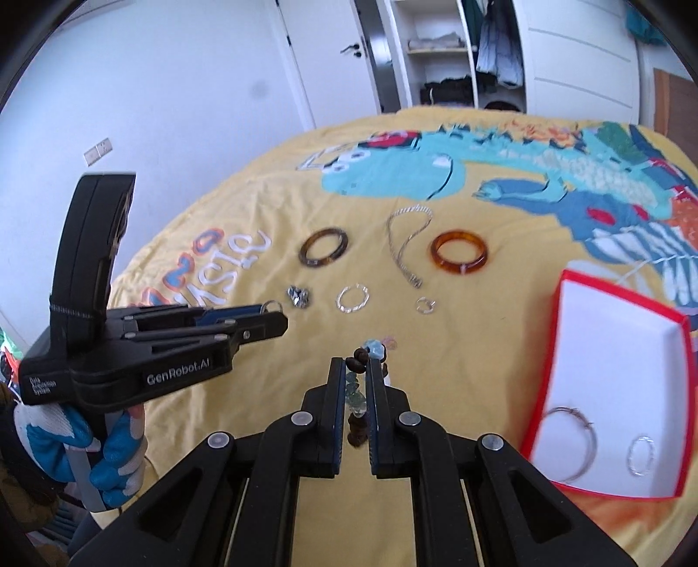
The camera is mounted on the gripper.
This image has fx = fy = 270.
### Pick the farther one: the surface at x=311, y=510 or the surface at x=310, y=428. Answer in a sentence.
That would be the surface at x=311, y=510.

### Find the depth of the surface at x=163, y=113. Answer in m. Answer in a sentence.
The camera is 1.022 m from the surface at x=163, y=113.

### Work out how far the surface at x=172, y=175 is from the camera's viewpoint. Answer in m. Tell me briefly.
Around 1.248 m.

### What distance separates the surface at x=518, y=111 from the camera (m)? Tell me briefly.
Close to 1.199 m.

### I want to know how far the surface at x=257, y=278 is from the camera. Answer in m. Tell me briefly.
Estimated at 0.373 m.

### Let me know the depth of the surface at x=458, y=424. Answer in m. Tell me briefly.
Close to 0.189 m.

